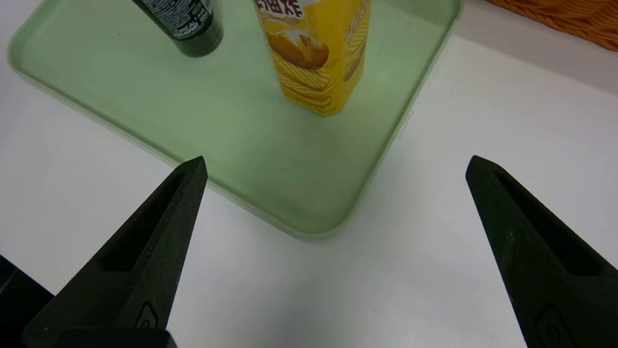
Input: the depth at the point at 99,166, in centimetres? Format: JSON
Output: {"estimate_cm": 30.6}
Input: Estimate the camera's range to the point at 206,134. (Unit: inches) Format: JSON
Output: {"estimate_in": 11.9}
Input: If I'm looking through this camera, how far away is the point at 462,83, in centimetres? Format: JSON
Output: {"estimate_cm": 29.7}
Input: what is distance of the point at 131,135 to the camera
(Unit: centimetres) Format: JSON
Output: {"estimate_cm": 31.0}
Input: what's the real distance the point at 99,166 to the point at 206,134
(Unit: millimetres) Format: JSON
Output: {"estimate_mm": 104}
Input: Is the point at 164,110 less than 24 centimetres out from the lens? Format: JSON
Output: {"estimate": false}
